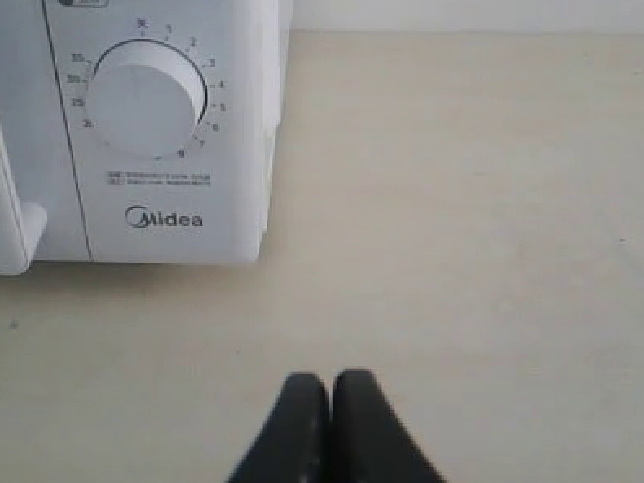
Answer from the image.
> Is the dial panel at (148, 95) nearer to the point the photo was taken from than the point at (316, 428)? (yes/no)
no
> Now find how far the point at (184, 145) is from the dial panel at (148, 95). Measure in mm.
About 27 mm apart.
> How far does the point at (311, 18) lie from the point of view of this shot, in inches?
It's about 26.1 in away.
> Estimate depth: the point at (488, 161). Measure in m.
0.508 m.
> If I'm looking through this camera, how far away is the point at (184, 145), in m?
Approximately 0.332 m.
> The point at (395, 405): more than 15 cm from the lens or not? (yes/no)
yes
